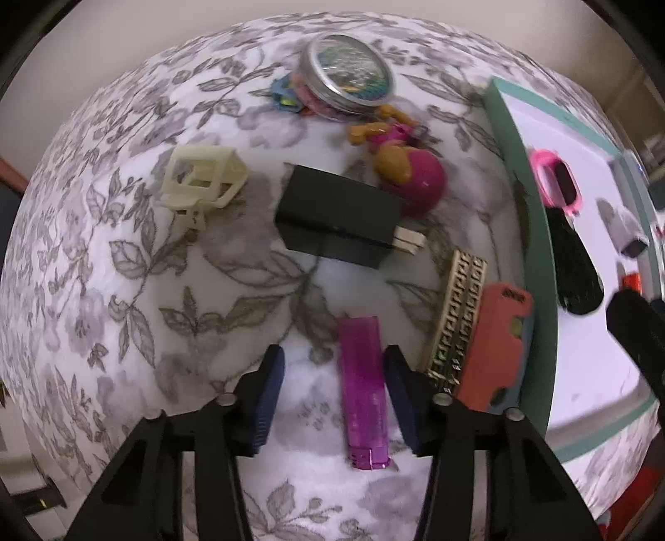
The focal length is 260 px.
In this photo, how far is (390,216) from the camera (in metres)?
0.101

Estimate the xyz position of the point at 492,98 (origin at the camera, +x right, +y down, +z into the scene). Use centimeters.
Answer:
(13.5, -15.8, 13.8)

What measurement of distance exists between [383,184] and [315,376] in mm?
104

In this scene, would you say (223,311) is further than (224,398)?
Yes

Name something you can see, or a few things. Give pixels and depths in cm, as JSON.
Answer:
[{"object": "flowered bedcover", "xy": [124, 258], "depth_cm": 14.7}, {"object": "purple lighter", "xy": [363, 387], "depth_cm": 11.6}]

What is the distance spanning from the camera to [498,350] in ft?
0.339

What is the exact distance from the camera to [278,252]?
0.140 metres

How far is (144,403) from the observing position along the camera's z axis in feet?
0.410

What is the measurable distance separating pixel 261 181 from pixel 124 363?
0.160 metres

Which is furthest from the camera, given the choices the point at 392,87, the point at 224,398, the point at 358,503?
the point at 392,87

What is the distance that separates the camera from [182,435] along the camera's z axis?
6.1 centimetres

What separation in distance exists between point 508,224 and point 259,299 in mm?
164

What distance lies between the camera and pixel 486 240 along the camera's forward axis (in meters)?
0.135

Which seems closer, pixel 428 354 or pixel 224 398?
pixel 224 398

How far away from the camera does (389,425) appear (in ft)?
0.388

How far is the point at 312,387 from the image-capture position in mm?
125

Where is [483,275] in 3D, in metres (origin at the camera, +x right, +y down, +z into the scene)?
(0.079, -0.006, 0.116)

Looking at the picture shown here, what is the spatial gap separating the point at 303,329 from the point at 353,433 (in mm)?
60
